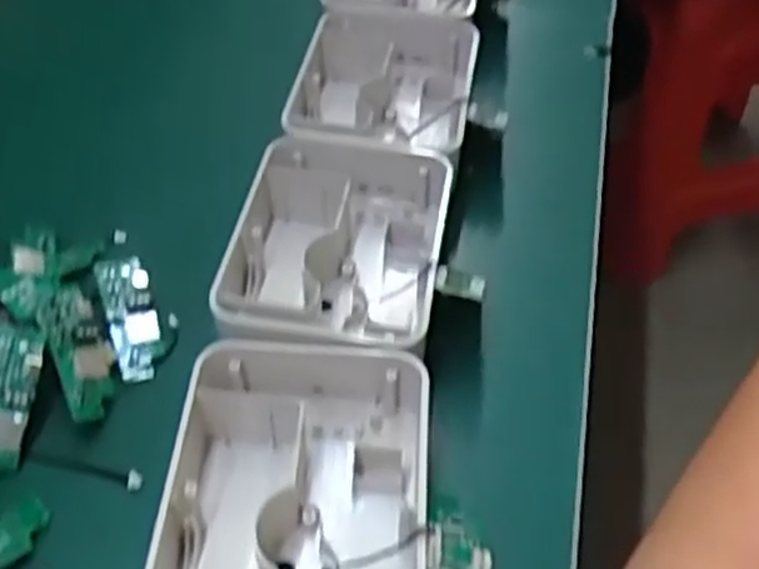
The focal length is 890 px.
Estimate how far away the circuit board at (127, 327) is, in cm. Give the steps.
Edges: (118, 259), (148, 380)
Real span ≈ 6.2 cm
Span in pixels = sqrt((148 - 118)^2 + (380 - 259)^2) = 125 px
Distance from the camera = focal length * real span / span in pixels = 890 * 6.2 / 125 = 44.1 cm
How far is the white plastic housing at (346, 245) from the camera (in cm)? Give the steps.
Edges: (231, 232), (439, 256)
Real span ≈ 10.5 cm
Span in pixels = sqrt((439 - 231)^2 + (256 - 232)^2) = 209 px
Distance from the camera = focal length * real span / span in pixels = 890 * 10.5 / 209 = 44.7 cm
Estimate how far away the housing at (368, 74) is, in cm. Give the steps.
Edges: (300, 65), (471, 89)
Real span ≈ 10.4 cm
Span in pixels = sqrt((471 - 300)^2 + (89 - 65)^2) = 173 px
Distance from the camera = focal length * real span / span in pixels = 890 * 10.4 / 173 = 53.5 cm
